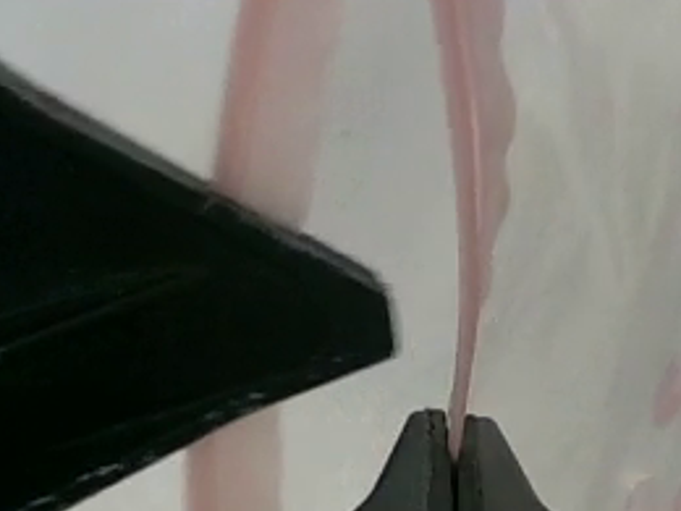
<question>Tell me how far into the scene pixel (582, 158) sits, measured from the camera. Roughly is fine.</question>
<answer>Measured from the camera, pixel (582, 158) is 43 cm away.</answer>
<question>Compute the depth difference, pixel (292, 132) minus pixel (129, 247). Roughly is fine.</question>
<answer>Along the optical axis, pixel (292, 132) lies beyond pixel (129, 247) by 35 cm.</answer>
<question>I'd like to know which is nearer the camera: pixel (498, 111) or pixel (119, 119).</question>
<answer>Of pixel (498, 111) and pixel (119, 119), nearest the camera position is pixel (498, 111).</answer>
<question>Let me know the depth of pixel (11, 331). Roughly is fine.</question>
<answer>In this image, the depth of pixel (11, 331) is roughly 14 cm.</answer>
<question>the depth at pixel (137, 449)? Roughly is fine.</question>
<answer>From the viewpoint of this photo, pixel (137, 449) is 15 cm away.</answer>
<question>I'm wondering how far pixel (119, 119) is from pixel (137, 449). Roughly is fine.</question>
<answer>Measured point to point, pixel (137, 449) and pixel (119, 119) are 40 cm apart.</answer>
